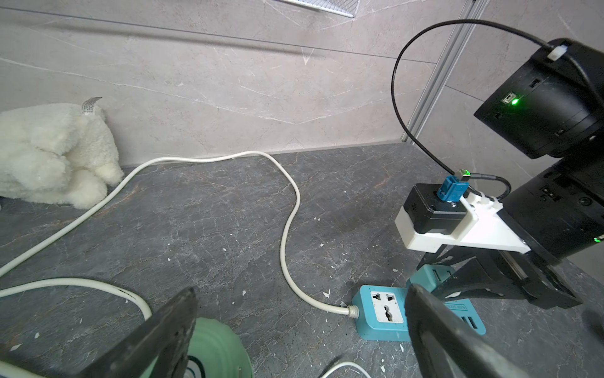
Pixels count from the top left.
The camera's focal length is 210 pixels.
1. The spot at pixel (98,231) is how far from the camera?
Looking through the camera, the spot at pixel (98,231) is about 0.306 m away.
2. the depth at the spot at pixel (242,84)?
The camera depth at the spot at pixel (242,84) is 0.449 m.
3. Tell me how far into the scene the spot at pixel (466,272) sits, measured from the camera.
Seen from the camera, the spot at pixel (466,272) lies at a depth of 0.203 m.
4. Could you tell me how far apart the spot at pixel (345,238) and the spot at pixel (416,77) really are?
The real-world distance between the spot at pixel (345,238) and the spot at pixel (416,77) is approximately 0.548 m.
